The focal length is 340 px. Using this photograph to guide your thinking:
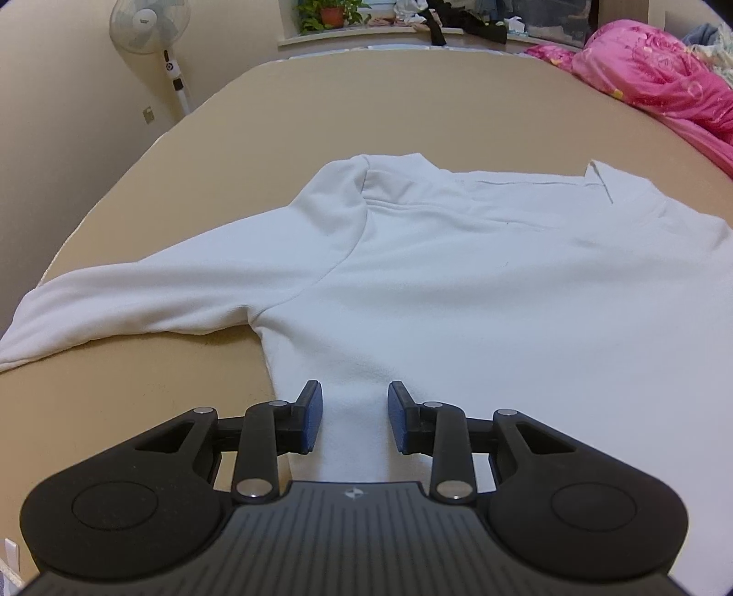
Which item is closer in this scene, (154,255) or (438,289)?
(438,289)

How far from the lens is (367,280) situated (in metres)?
0.233

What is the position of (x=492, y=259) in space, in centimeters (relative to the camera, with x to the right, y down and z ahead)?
(9.8, -3.4, 23.5)

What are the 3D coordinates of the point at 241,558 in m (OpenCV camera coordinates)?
(-0.019, 0.041, 0.041)

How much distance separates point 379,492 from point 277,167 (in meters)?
0.414

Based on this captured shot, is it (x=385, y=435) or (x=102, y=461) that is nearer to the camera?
(x=102, y=461)

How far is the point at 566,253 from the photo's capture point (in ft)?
0.749

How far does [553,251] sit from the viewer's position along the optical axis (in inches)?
9.13

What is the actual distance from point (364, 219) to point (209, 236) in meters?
0.148

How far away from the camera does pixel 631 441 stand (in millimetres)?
143

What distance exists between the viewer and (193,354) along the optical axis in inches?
8.82

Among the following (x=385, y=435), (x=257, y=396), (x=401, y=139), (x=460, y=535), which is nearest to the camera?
(x=460, y=535)

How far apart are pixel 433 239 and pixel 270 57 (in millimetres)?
1942

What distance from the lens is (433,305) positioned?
0.712 feet

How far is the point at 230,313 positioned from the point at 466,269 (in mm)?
167

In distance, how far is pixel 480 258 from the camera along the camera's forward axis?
0.238 m

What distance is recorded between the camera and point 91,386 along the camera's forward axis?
8.24 inches

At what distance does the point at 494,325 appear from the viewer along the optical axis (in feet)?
0.673

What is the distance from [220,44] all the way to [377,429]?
2.122 metres

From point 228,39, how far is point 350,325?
2043 mm

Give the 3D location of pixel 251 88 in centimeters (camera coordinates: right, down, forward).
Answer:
(-29.7, -60.4, 78.0)

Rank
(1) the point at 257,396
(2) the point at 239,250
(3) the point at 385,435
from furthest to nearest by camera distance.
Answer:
1. (2) the point at 239,250
2. (1) the point at 257,396
3. (3) the point at 385,435

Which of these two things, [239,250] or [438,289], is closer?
[438,289]
